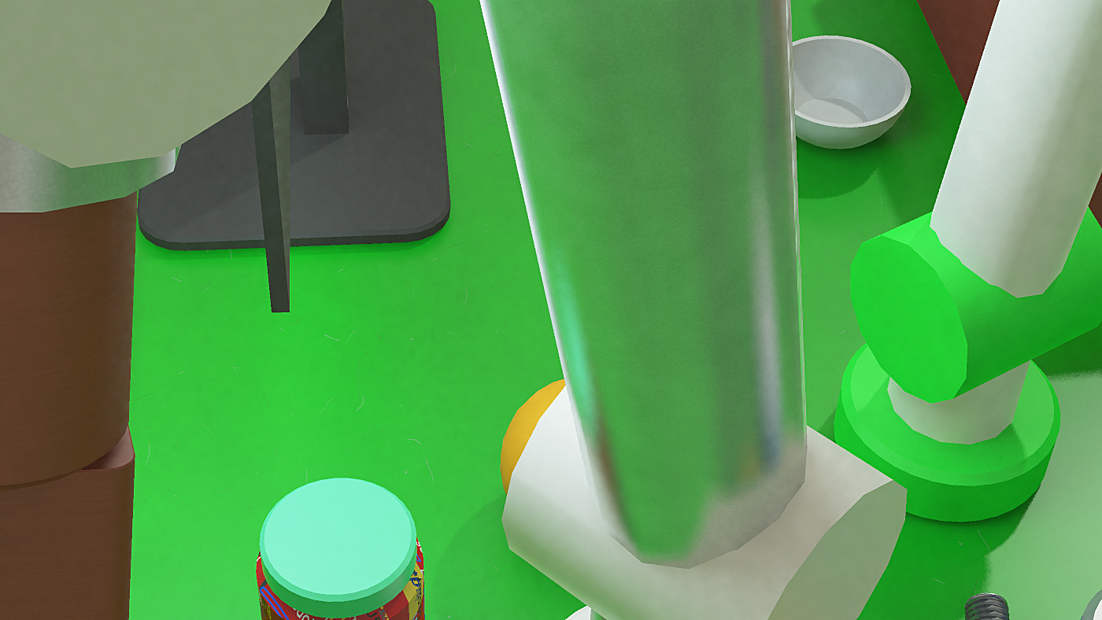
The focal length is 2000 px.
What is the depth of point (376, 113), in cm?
114.7
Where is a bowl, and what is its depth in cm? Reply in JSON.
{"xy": [845, 91], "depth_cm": 117.8}
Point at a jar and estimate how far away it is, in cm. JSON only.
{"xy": [340, 555], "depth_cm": 80.2}
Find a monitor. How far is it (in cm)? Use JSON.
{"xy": [338, 149], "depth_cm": 112.4}
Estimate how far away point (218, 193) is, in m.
1.095
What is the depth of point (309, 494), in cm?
82.3
